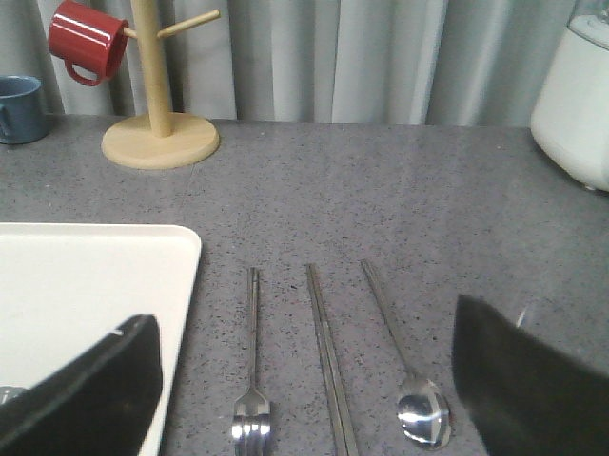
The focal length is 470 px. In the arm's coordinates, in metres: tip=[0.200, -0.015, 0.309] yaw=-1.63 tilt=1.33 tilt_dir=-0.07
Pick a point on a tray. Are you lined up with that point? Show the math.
Tray: at (91, 286)
Spot straight below the gripper: below the image
Gap right in the image ≈ -0.183 m
Gap up in the image ≈ 0.222 m
Image right, in the arm's axes = (cos(yaw), sin(yaw)) = (cos(-1.63), sin(-1.63)) = (-0.059, -0.998)
Image up, in the arm's axes = (-sin(yaw), cos(yaw)) = (0.998, -0.059)
Move = gap right × image right + gap up × image up = -0.183 × (-0.059, -0.998) + 0.222 × (0.998, -0.059) = (0.232, 0.170) m
Goal = tip + move = (0.200, -0.015) + (0.232, 0.170) = (0.432, 0.155) m
Length of the move = √(0.232² + 0.170²) = 0.288 m
Lined up (within 0.02 m)? 0.288 ≥ 0.02, so no
